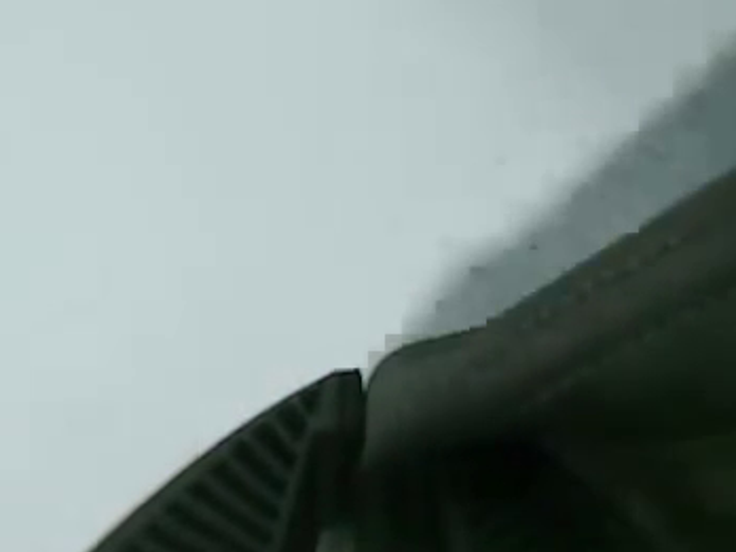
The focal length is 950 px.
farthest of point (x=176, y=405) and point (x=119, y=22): point (x=176, y=405)
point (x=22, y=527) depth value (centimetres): 43
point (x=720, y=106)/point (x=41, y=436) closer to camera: point (x=720, y=106)
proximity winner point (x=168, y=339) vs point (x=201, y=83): point (x=201, y=83)
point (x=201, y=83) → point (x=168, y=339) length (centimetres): 11
